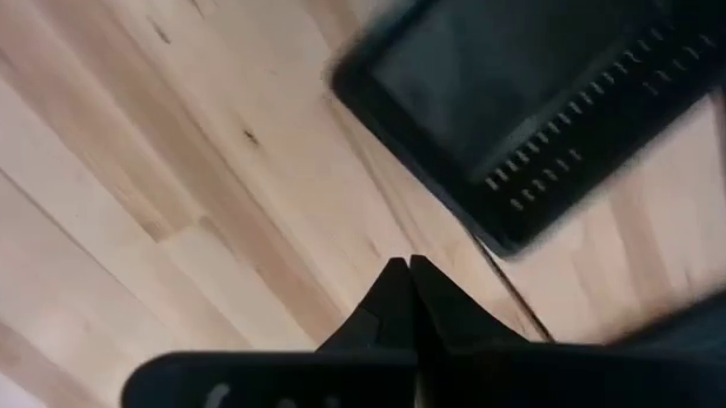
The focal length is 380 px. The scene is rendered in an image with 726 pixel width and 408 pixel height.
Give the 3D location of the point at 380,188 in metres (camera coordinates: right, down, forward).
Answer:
(0.013, -0.011, 0.277)

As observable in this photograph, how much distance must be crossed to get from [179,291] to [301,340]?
107 millimetres

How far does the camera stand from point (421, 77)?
24.5 centimetres

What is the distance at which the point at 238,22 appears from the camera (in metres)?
0.227

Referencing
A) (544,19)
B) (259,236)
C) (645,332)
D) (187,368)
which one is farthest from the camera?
(645,332)

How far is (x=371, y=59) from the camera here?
9.42 inches

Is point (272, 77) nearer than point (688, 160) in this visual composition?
Yes

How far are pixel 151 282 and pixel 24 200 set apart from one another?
0.097m

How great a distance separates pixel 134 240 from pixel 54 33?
0.136 meters

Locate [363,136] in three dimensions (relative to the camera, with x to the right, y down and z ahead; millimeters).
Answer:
(0, -45, 261)

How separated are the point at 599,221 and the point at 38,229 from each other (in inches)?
16.46

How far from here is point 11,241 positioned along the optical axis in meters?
0.265

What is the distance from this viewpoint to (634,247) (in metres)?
0.319

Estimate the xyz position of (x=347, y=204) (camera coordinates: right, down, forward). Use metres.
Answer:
(-0.011, 0.000, 0.279)

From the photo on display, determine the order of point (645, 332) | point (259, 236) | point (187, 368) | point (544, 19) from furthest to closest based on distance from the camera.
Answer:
point (645, 332)
point (259, 236)
point (544, 19)
point (187, 368)

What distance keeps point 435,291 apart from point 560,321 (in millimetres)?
323

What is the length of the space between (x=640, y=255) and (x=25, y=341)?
50.8 cm

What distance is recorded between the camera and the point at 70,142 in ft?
0.796

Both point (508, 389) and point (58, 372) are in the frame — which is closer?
point (508, 389)

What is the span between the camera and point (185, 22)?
0.224 m

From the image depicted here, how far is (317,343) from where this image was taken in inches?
12.89

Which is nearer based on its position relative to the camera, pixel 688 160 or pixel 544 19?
pixel 544 19

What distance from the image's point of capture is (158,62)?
0.756 feet
